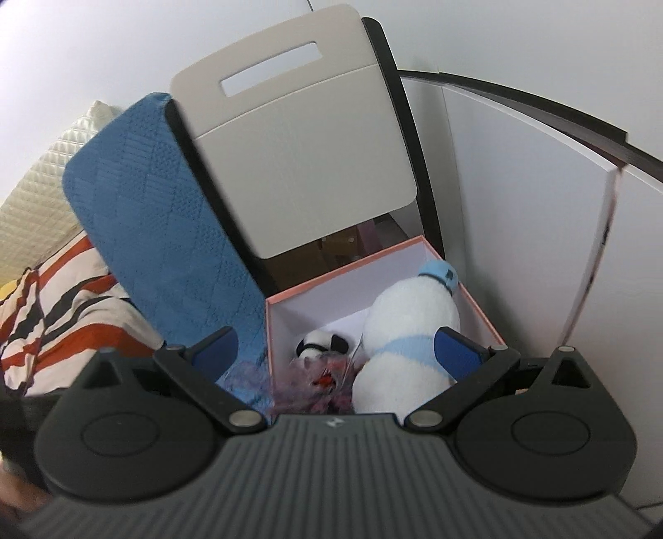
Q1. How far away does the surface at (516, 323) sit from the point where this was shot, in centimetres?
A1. 49.5 centimeters or so.

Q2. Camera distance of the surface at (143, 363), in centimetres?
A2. About 7.5 centimeters.

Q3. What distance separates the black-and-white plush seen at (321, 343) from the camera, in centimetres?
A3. The black-and-white plush seen at (321, 343) sits about 49.8 centimeters away.

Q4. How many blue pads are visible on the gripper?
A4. Two pads

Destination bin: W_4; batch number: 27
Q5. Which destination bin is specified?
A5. The specified destination bin is W_4.

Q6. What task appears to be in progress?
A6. Moving soft toys into or out of a box

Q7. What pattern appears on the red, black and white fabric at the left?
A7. Stripes

